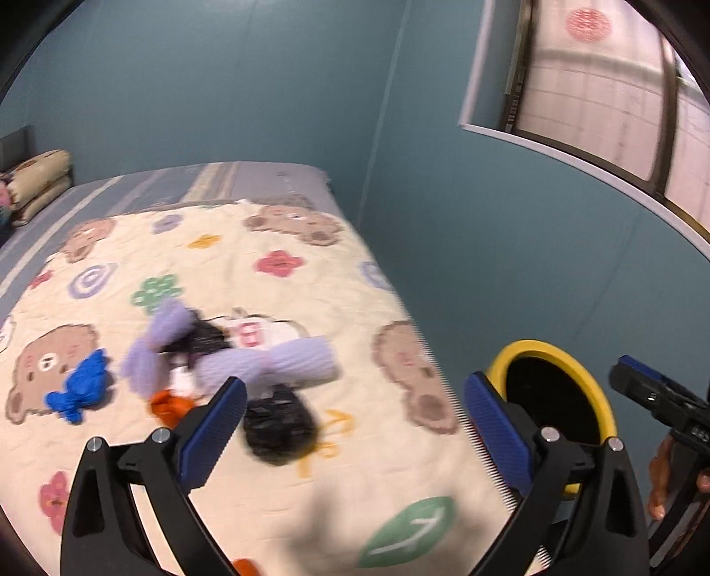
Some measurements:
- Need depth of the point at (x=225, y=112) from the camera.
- 1124 millimetres.
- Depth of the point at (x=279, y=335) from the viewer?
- 352 millimetres.
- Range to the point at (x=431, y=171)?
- 959 millimetres.
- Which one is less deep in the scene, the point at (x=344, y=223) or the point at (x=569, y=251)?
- The point at (x=569, y=251).
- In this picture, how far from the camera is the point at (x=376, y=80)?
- 1201 millimetres.
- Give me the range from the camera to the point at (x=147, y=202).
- 758 millimetres.
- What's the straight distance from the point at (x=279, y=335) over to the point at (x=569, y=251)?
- 598 millimetres.
